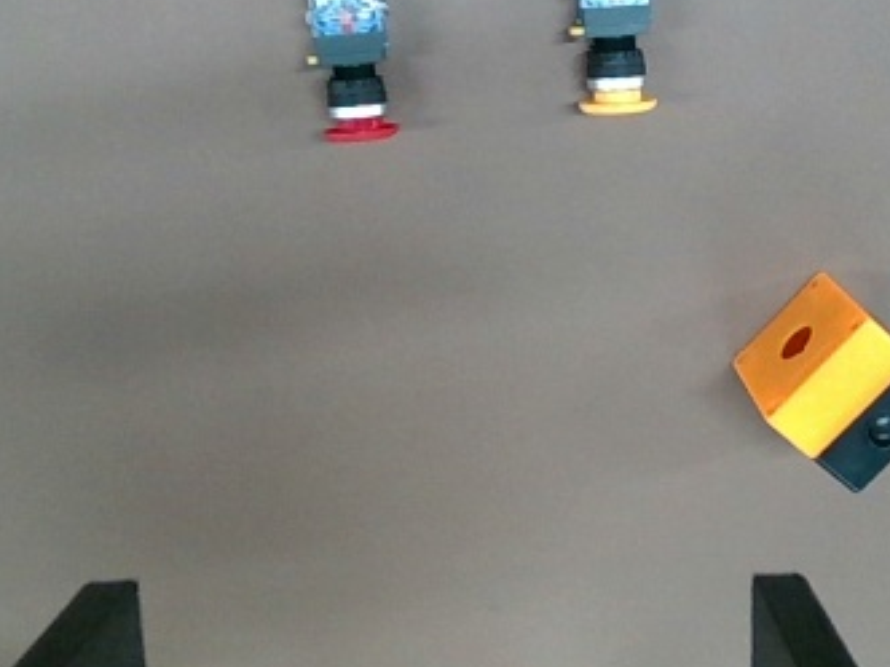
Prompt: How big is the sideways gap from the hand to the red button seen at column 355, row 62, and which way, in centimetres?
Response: That's 6.4 cm to the left.

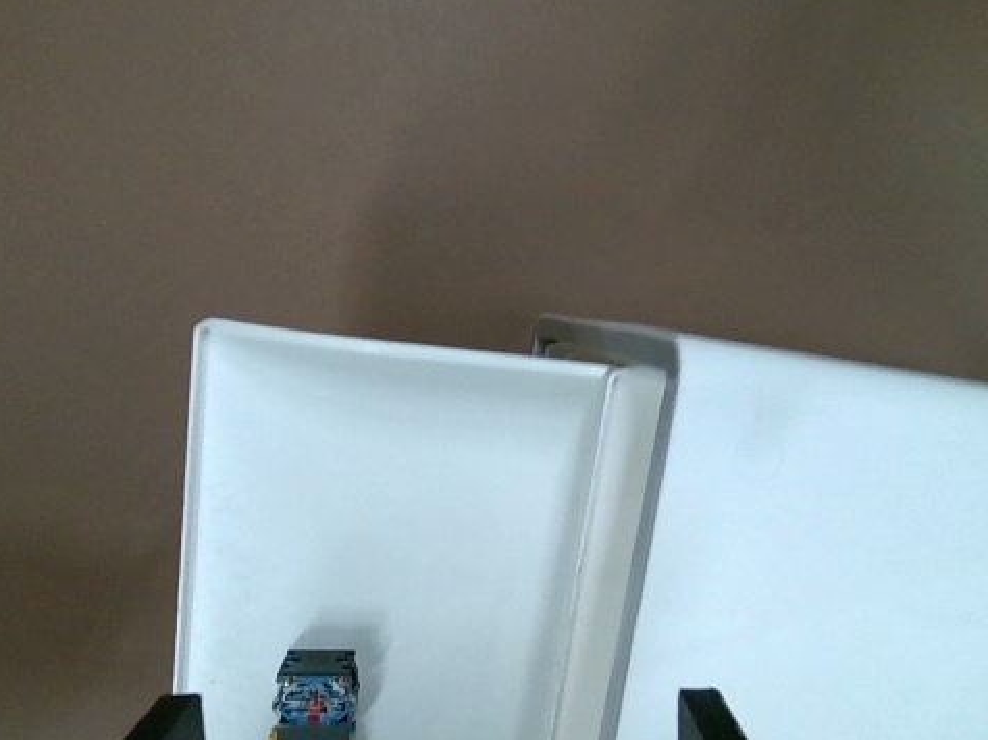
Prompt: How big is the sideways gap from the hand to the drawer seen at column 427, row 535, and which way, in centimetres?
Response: That's 1.9 cm to the left.

